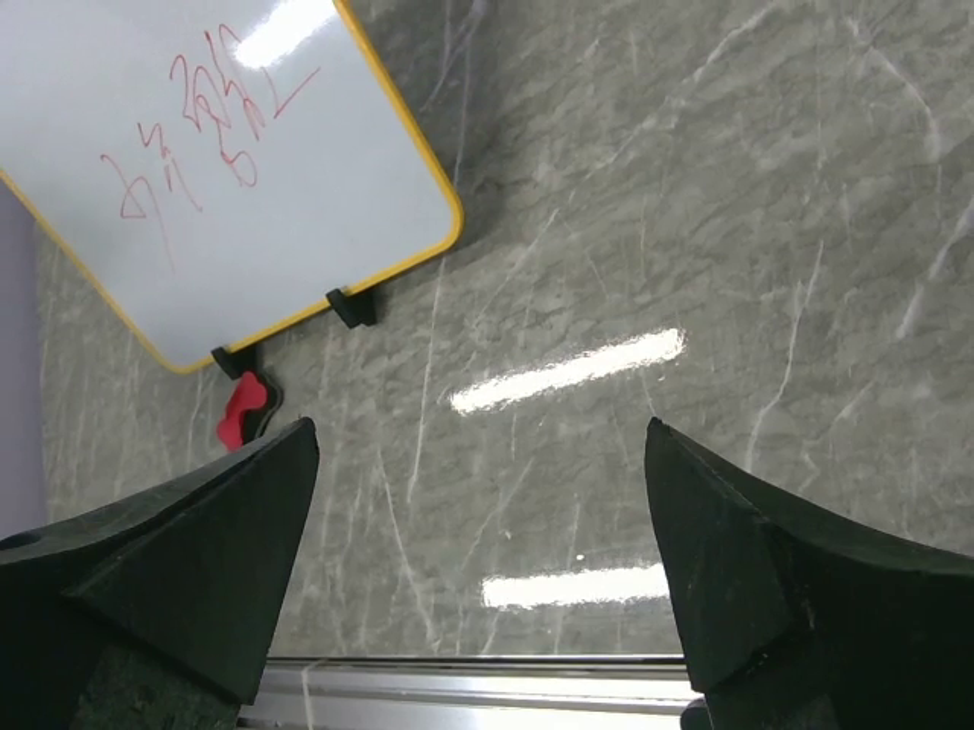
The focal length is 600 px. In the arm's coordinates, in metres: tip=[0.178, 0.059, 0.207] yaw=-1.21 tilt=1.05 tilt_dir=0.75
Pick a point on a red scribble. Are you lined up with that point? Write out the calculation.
Red scribble: pixel (130, 186)
Spot straight below the gripper: (705, 414)
Offset right in the picture ~ -0.381 m
Offset up in the picture ~ 0.165 m
Picture right, in the arm's axes = (cos(yaw), sin(yaw)) = (cos(-1.21), sin(-1.21)) = (0.353, -0.936)
Picture up, in the arm's axes = (-sin(yaw), cos(yaw)) = (0.936, 0.353)
Move = offset right * picture right + offset up * picture up = -0.381 * (0.353, -0.936) + 0.165 * (0.936, 0.353) = (0.020, 0.415) m
Goal = tip + move = (0.178, 0.059) + (0.020, 0.415) = (0.198, 0.474) m
Distance to move = sqrt(0.020**2 + 0.415**2) = 0.415 m
Lined up (within 0.02 m)? 0.415 >= 0.02, so no
